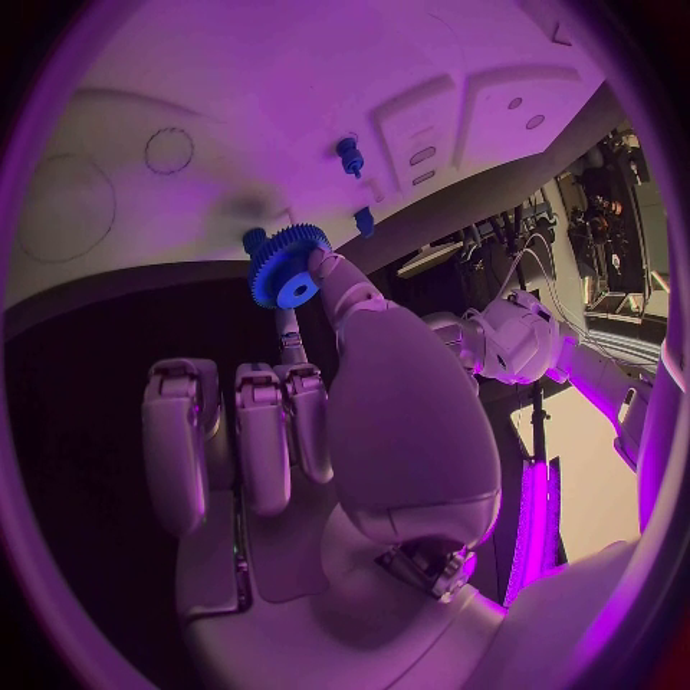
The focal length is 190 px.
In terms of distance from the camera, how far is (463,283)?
195.4cm

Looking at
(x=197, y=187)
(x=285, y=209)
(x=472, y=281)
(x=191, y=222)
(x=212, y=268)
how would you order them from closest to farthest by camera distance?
1. (x=197, y=187)
2. (x=191, y=222)
3. (x=285, y=209)
4. (x=212, y=268)
5. (x=472, y=281)

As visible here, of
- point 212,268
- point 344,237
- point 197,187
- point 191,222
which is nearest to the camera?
point 197,187

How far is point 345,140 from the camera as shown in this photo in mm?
100

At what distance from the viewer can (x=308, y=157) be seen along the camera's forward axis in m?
0.104

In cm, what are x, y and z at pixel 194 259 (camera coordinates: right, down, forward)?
(-12.6, -6.0, 13.7)

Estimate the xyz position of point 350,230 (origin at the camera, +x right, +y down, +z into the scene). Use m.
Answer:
(0.015, -0.128, 0.255)

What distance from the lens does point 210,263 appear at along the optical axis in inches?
6.87

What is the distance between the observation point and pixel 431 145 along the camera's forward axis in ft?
0.377

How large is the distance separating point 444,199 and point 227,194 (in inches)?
11.73

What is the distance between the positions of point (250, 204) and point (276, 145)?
0.156ft

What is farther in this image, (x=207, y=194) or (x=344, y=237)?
(x=344, y=237)

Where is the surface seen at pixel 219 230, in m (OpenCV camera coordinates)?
(-0.094, -0.072, 0.126)

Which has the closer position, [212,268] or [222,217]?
[222,217]

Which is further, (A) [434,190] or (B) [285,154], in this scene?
(A) [434,190]

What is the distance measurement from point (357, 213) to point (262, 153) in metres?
0.146

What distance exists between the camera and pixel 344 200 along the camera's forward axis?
17.6 cm

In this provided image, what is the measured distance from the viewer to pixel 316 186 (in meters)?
0.137

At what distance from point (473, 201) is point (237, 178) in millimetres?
403

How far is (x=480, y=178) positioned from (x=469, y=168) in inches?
2.55

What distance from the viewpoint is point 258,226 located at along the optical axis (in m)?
0.151

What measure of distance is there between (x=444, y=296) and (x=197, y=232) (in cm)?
260.1

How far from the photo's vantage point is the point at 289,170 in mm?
109
